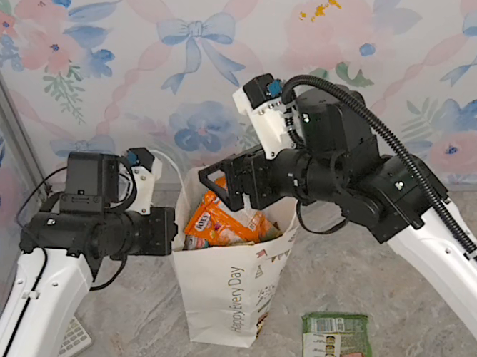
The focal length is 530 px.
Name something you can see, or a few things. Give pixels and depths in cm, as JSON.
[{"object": "white calculator", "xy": [76, 339], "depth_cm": 97.2}]
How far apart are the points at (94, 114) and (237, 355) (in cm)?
58.8
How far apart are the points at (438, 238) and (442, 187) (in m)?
0.057
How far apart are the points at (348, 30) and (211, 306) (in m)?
0.562
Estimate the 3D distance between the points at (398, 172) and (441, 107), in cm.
66.5
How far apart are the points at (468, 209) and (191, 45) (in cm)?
69.2
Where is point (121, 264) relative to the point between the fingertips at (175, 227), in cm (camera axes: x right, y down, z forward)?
-5.4, 5.3, -11.1
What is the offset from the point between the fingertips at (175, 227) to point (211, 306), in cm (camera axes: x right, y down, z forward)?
4.8, 13.0, 6.5
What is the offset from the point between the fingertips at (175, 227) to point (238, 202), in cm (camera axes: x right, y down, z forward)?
10.7, -2.4, -18.4
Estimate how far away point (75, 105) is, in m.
1.102
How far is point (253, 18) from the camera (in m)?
0.962
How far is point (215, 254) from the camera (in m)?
0.792
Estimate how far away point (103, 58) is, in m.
1.017
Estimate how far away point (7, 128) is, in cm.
108.8
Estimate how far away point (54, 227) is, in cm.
56.0
